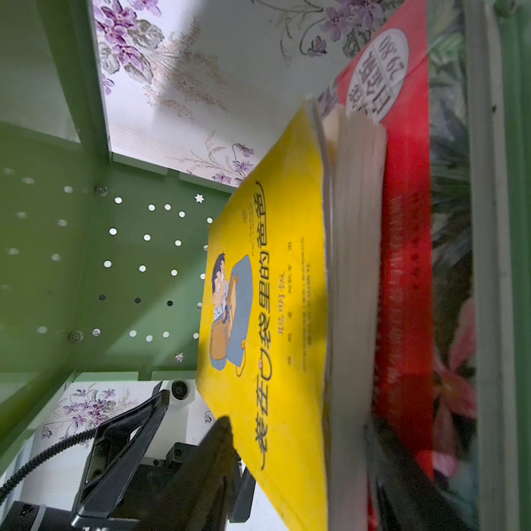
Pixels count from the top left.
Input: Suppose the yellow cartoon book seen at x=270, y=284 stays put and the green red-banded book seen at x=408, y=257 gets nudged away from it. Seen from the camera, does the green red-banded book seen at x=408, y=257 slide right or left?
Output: right
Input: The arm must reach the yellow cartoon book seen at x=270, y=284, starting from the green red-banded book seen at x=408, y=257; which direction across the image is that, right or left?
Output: left
